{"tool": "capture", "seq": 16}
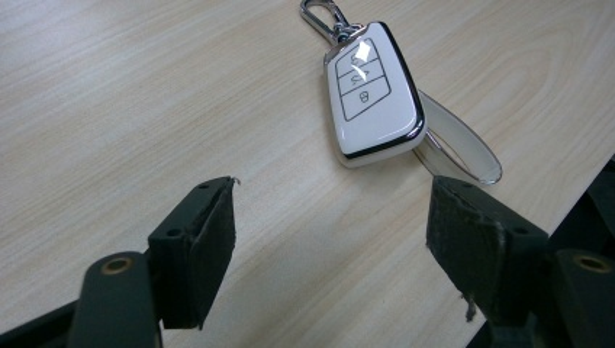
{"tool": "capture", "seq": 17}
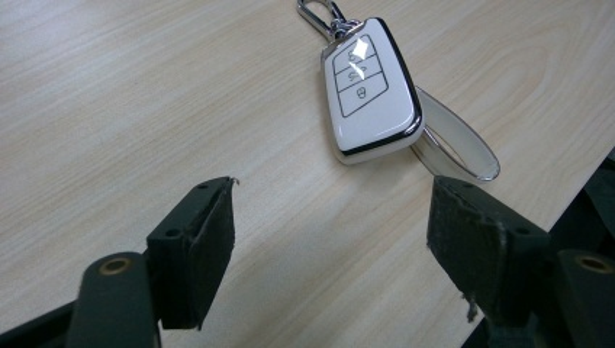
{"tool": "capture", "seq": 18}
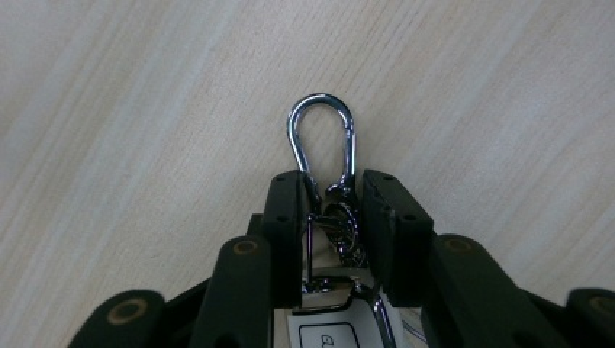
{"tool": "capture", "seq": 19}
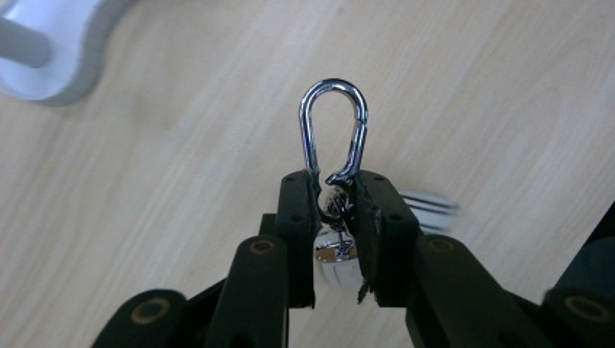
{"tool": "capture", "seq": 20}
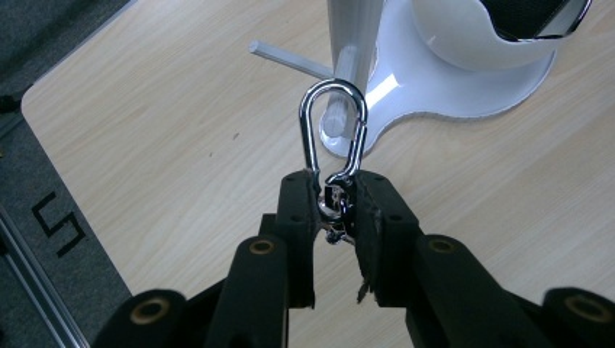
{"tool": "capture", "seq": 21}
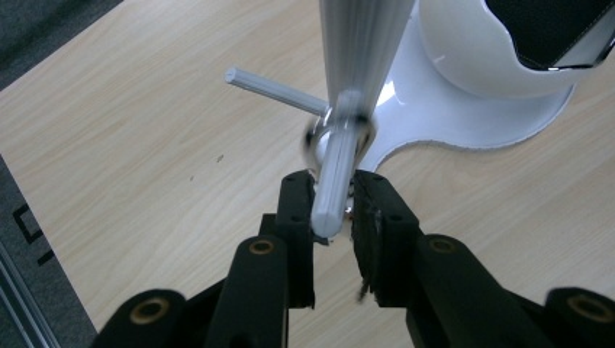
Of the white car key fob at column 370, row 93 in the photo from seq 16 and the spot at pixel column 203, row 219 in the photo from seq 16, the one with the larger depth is the white car key fob at column 370, row 93 in the photo from seq 16.
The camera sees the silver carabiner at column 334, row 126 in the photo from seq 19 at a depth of 18.2 cm.
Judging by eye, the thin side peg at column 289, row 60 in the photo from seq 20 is 17.2 cm from the camera.
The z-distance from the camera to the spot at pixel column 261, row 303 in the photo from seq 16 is 12.1 cm.
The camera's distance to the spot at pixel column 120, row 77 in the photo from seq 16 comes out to 15.9 cm.
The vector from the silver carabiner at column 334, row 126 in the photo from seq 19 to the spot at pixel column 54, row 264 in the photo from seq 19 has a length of 19.3 cm.
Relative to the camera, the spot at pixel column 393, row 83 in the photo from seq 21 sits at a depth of 28.1 cm.
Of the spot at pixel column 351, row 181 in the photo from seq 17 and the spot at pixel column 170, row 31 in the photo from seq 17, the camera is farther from the spot at pixel column 170, row 31 in the photo from seq 17.
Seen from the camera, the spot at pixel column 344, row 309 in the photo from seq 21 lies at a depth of 27.4 cm.
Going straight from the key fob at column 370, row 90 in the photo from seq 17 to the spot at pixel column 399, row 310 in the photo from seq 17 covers 9.2 cm.
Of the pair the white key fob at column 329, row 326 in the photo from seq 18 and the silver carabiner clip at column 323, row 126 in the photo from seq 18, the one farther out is the silver carabiner clip.
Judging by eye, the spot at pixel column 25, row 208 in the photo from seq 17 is 12.6 cm from the camera.
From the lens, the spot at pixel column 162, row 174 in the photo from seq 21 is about 30.5 cm away.
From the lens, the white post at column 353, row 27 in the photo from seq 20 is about 12.5 cm away.
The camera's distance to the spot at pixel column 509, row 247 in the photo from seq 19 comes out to 18.1 cm.
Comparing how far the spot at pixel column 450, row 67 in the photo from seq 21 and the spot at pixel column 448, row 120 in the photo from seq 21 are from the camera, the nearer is the spot at pixel column 450, row 67 in the photo from seq 21.
